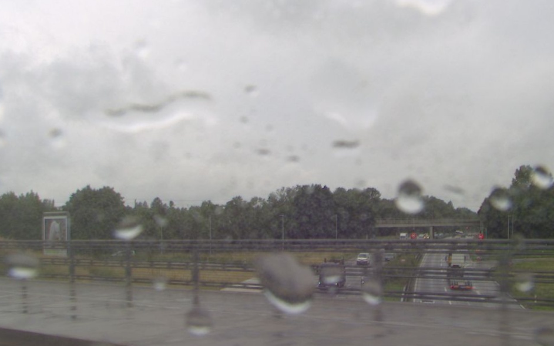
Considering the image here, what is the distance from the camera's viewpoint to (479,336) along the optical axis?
6.68 meters

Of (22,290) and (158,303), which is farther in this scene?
(22,290)

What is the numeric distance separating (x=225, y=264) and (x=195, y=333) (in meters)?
4.58

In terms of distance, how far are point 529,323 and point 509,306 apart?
109cm

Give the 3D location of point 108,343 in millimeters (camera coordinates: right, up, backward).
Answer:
(-2053, -2018, -7068)

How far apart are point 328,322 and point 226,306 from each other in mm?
2484

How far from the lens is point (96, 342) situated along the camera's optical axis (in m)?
7.23

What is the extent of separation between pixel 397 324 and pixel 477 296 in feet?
6.41

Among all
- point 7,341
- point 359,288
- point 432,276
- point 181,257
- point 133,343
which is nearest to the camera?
point 133,343

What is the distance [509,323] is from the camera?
8084 mm

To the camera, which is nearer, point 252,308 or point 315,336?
point 315,336

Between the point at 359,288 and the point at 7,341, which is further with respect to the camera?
the point at 359,288

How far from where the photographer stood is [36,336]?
7.92 metres

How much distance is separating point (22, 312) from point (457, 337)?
7074 millimetres

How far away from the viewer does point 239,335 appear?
724 cm

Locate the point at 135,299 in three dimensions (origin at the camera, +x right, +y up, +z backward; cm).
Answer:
(-267, -233, -1097)

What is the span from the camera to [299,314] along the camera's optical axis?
877 centimetres

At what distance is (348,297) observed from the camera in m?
10.4

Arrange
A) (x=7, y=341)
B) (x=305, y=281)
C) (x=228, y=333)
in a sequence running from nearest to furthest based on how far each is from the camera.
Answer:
(x=228, y=333), (x=7, y=341), (x=305, y=281)

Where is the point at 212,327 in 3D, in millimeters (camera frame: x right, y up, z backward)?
(-873, -2057, -7869)

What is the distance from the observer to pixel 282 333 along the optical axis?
7.24m

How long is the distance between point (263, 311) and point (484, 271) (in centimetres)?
357

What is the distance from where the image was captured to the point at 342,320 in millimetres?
8001
